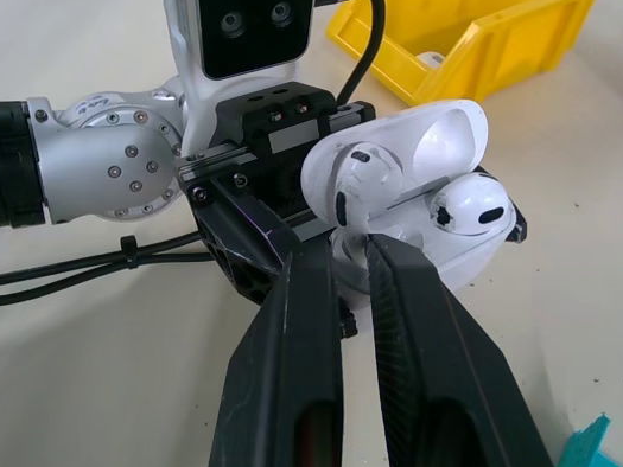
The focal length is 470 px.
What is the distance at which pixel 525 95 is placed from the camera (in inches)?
13.82

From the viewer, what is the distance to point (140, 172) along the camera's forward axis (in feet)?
0.68

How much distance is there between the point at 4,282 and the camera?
24.8 centimetres

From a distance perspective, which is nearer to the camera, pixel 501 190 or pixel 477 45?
pixel 501 190

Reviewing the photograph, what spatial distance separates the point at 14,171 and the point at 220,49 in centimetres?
10.1

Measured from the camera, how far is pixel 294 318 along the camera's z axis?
0.222ft

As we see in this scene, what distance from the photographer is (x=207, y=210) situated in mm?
155

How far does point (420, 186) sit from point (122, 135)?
0.452 feet

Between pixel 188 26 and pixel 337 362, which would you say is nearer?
pixel 337 362

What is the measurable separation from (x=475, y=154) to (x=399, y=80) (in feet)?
0.76

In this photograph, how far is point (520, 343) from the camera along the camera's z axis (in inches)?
9.01

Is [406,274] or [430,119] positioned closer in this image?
[406,274]

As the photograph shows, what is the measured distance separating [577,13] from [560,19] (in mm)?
20

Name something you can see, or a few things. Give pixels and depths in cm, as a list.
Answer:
- white case (408, 196): 12.2 cm

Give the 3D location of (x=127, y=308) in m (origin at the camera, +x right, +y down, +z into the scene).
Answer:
(-0.094, 0.039, 0.244)

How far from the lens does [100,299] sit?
0.25 meters

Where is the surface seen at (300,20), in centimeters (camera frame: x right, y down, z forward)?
(-0.4, -7.5, 16.2)

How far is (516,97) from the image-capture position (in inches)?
13.74
